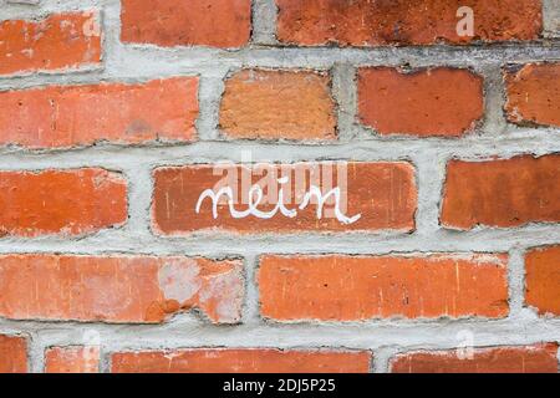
The overall length of the red brick @ x=361, y=194 works out to 238 mm.
